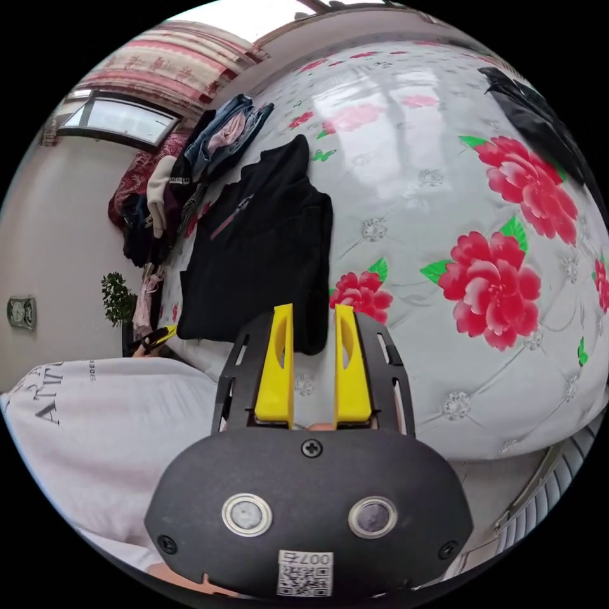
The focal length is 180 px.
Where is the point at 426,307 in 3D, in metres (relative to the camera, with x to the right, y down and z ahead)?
(0.118, -0.002, 0.149)

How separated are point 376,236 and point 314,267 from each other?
0.083 metres

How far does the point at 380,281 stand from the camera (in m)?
0.179

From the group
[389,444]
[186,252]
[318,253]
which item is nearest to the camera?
[389,444]

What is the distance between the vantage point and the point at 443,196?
14.0cm

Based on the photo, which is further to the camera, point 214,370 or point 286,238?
point 214,370

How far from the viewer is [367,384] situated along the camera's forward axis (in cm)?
6.9

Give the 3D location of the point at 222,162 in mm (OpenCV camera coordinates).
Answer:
(-274, -488, 429)

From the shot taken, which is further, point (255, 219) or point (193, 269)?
point (193, 269)

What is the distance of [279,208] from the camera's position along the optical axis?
26.1 cm

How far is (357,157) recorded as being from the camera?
20.7 cm

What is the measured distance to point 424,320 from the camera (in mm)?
149

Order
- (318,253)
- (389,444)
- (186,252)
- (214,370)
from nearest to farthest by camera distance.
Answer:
1. (389,444)
2. (318,253)
3. (214,370)
4. (186,252)

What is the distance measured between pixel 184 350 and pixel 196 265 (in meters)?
0.273

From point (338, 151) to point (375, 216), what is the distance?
161 mm

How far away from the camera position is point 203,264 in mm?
400

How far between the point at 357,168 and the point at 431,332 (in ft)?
0.792

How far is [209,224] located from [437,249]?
536 millimetres

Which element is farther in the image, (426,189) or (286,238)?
(286,238)

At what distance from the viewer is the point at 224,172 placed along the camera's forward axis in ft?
1.599

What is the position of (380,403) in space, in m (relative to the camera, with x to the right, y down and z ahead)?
(0.029, 0.037, 0.060)

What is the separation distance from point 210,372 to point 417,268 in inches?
17.02

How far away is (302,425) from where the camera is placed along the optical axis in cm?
21.2
